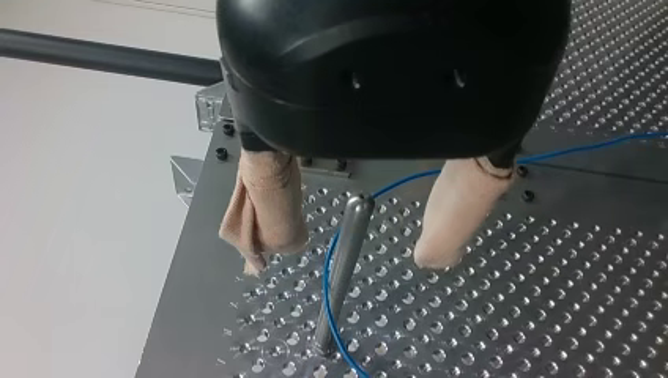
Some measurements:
Is the point at x=348, y=347 in excess of 70 cm from the lens? True or false? False.
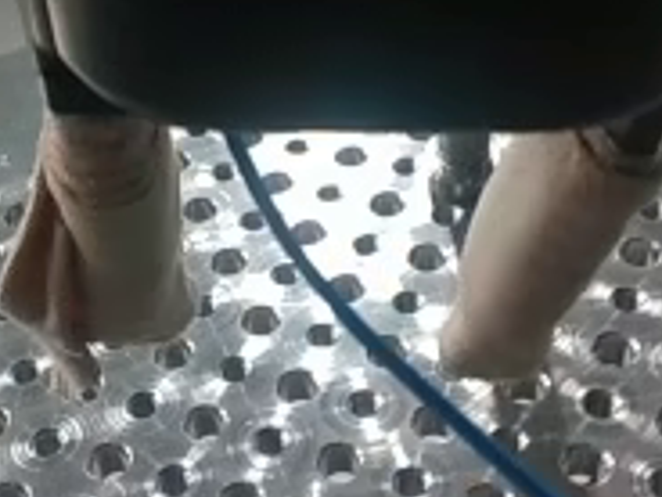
Is the point at x=142, y=379 in excess of 10 cm from the lens? True or false? True.
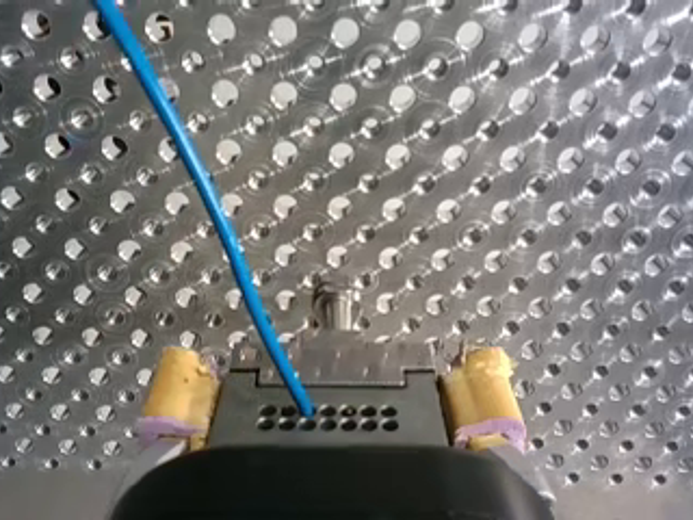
Is the point at x=24, y=204 in excess of 10 cm from the lens? True or false? True.
